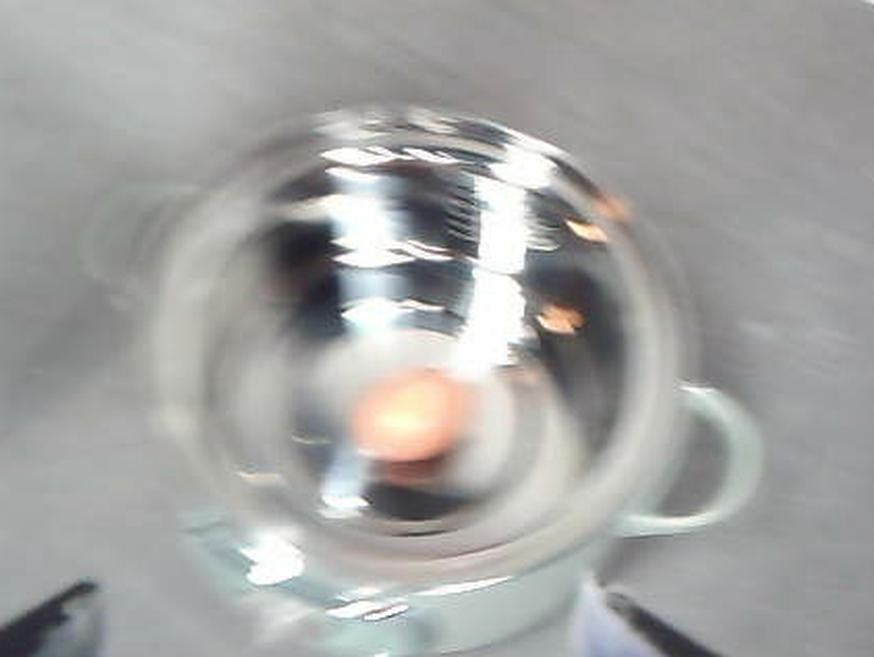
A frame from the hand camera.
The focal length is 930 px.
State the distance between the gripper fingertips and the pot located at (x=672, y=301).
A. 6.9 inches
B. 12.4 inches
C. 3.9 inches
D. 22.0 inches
B. 12.4 inches
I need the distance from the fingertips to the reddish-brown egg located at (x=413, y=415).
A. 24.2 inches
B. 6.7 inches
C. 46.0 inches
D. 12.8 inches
D. 12.8 inches
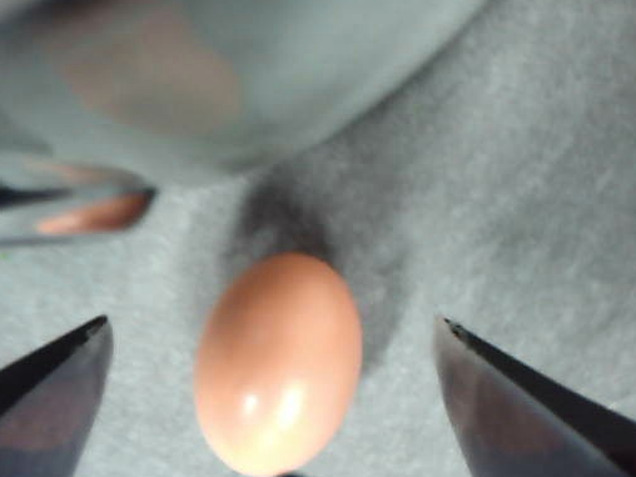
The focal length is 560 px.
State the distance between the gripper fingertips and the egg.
0.3 inches.
